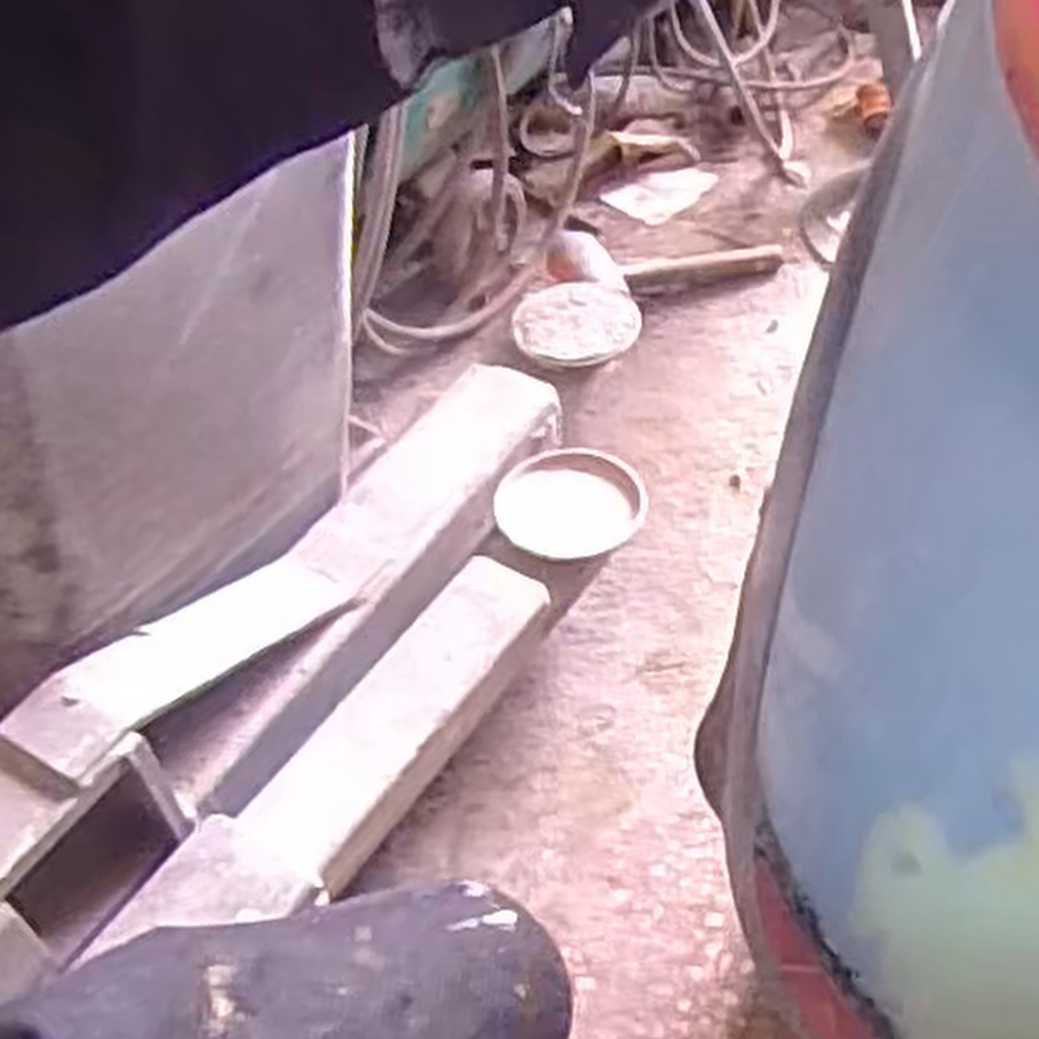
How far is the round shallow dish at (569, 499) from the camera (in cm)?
113.1
